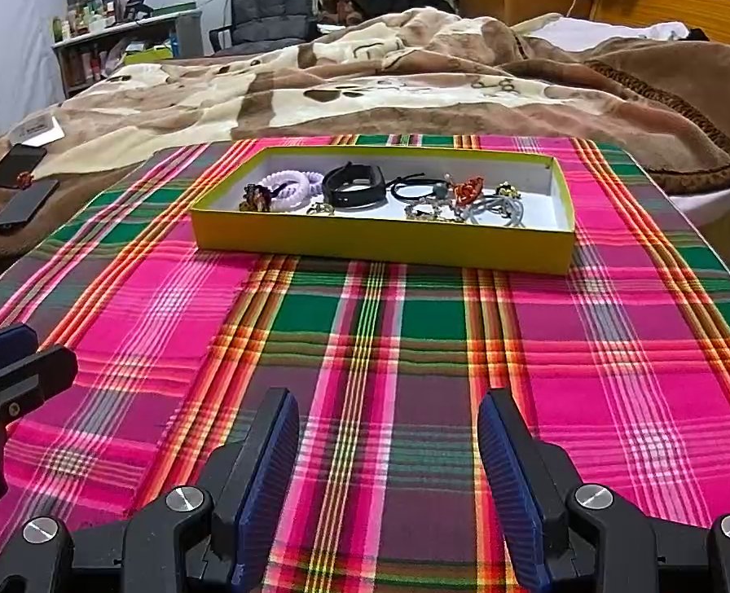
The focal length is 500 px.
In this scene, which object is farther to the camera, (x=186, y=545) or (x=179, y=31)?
(x=179, y=31)

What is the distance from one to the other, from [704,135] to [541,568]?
0.89 meters

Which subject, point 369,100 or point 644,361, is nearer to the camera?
point 644,361

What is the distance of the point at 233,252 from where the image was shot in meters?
0.37

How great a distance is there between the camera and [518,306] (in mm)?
295

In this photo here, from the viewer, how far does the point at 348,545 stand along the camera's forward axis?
17.7cm

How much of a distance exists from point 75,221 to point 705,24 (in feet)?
5.72

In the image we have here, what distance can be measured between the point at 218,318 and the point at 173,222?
0.17 m

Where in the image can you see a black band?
(354, 186)

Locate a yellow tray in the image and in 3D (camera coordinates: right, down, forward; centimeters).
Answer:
(380,246), at (1.1, -3.4, 33.9)

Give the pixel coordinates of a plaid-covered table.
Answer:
(428, 349)

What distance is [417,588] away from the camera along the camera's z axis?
159 mm

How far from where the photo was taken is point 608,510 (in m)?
0.07

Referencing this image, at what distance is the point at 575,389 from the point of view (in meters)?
0.23

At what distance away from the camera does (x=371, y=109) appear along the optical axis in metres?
0.86

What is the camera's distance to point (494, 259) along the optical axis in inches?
12.75

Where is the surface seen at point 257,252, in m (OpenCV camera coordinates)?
(-0.081, -0.033, 0.368)

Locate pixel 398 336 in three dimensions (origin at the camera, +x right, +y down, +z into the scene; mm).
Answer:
(19, 23, 281)

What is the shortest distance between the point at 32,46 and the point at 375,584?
2.68 meters
